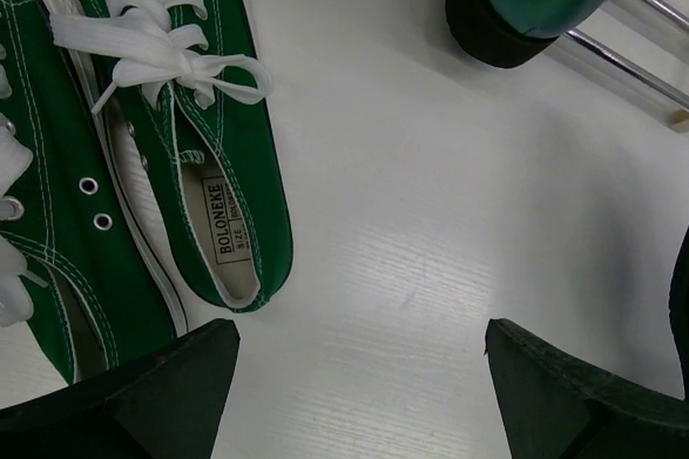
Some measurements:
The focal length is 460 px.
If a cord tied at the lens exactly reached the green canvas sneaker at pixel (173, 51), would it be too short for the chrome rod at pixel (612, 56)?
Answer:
Yes
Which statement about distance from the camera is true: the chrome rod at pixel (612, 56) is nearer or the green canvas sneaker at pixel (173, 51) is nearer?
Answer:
The green canvas sneaker is nearer
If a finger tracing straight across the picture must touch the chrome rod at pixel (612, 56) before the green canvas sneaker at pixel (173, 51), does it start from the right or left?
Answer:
Right
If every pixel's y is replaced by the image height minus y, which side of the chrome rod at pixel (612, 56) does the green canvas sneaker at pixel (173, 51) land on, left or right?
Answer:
Left
